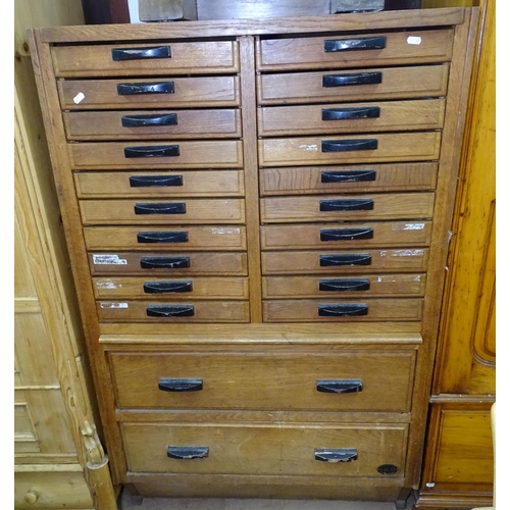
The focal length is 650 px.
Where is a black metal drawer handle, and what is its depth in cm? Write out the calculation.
Location: (351, 113)
Endpoints: (322, 114), (379, 111)
Span in the image = √((379 − 322)² + (114 − 111)²) = 57 px
Real span ≈ 12.5 cm
Depth = focal length × real span ÷ span in the image = 650 × 12.5 ÷ 57 = 142.5 cm
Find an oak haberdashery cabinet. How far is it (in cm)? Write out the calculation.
Location: (260, 241)
Endpoints: (252, 20), (268, 494)
Span in the image = √((268 − 252)² + (494 − 20)²) = 474 px
Real span ≈ 111.8 cm
Depth = focal length × real span ÷ span in the image = 650 × 111.8 ÷ 474 = 153.3 cm
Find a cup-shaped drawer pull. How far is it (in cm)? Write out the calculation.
Location: (355, 44)
Endpoints: (324, 46), (385, 42)
Span in the image = √((385 − 324)² + (46 − 42)²) = 61 px
Real span ≈ 12.8 cm
Depth = focal length × real span ÷ span in the image = 650 × 12.8 ÷ 61 = 136.4 cm
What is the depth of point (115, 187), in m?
1.51
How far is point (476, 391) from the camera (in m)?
1.62
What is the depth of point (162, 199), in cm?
152.2
